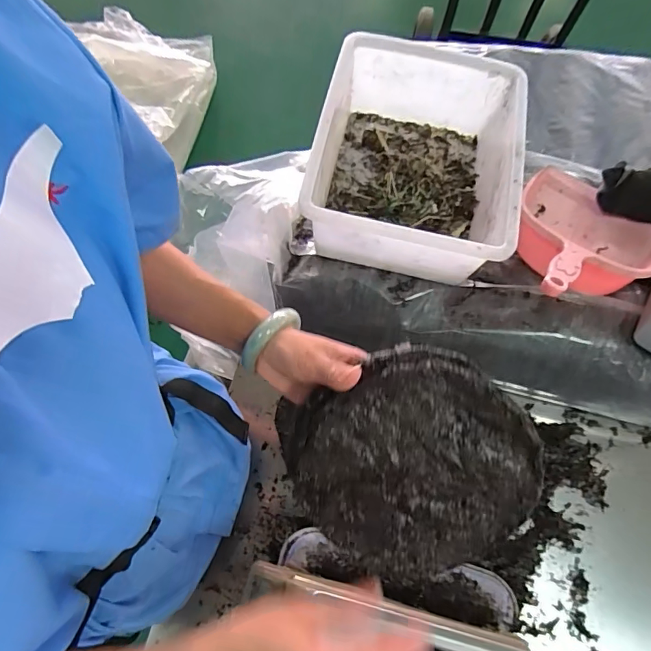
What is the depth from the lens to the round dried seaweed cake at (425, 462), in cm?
39.0
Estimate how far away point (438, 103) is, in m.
0.594
